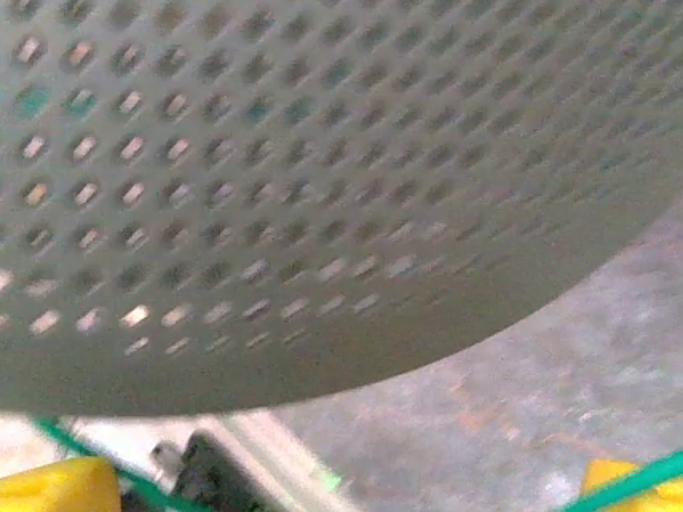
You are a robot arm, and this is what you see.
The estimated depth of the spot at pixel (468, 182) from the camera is 0.07 m.
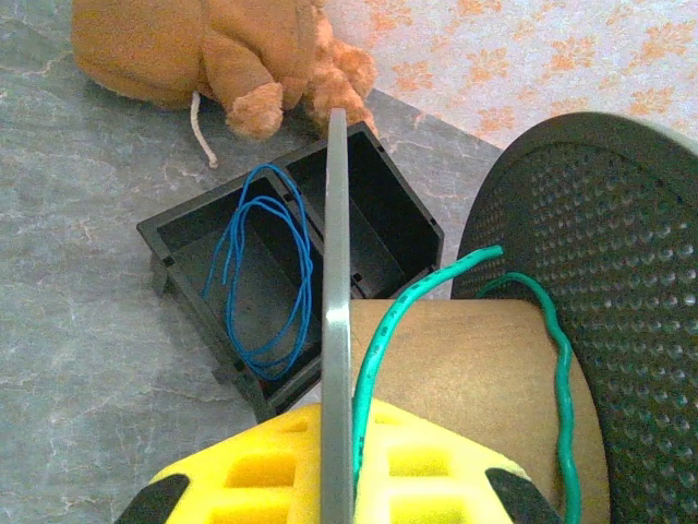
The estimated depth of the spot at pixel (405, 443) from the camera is 0.07 m.
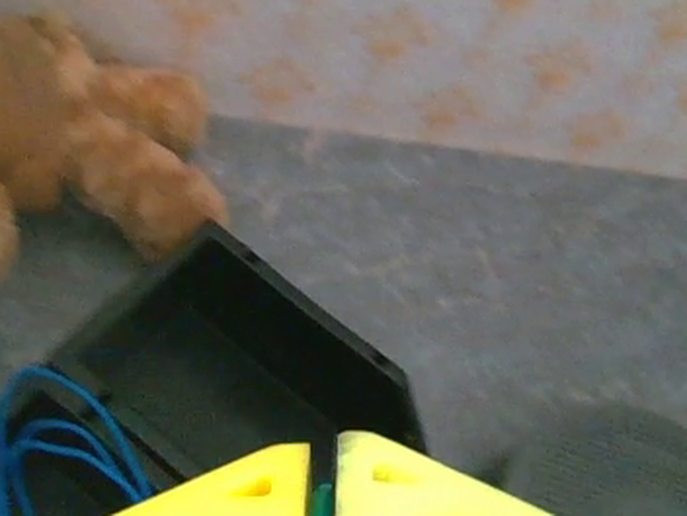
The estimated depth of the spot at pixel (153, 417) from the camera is 0.44 m.
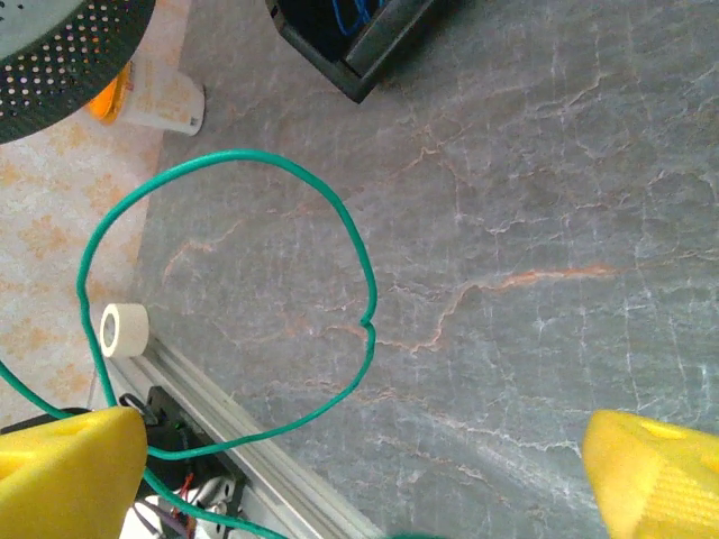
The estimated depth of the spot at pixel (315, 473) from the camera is 0.32 m.
